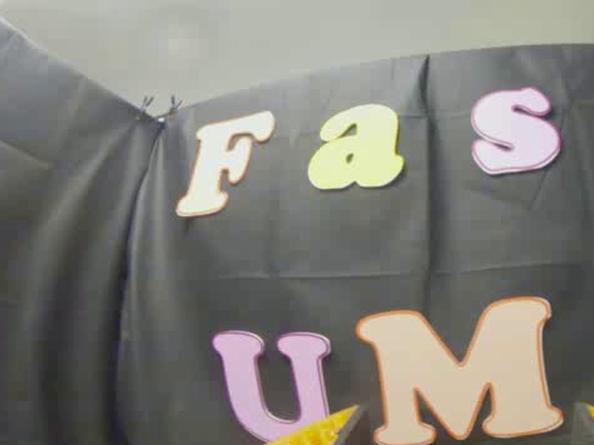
From where the picture was taken, point <288, 415> is about 0.784 metres away.
The estimated distance from point <317, 270> to point <457, 239> is 0.297 metres.
Along the viewing axis, point <320, 186> lies beyond point <457, 239> by 0.191 metres.
